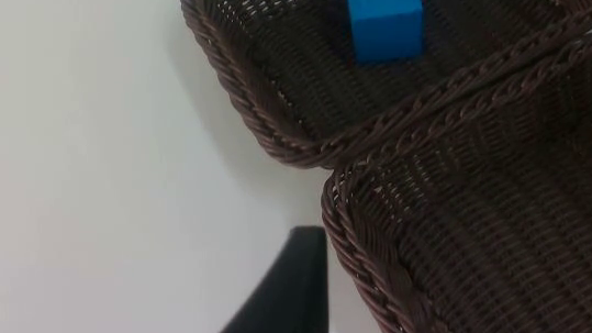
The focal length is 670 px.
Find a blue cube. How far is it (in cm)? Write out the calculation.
Location: (386, 9)
Opposite edges: (350, 17), (421, 7)
Span in pixels = sqrt((421 - 350)^2 + (17 - 7)^2) = 72 px
Real span ≈ 5.0 cm
Distance from the camera = focal length * real span / span in pixels = 670 * 5.0 / 72 = 46.5 cm
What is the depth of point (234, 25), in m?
0.51
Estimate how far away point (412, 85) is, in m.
0.49
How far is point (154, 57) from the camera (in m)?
0.54
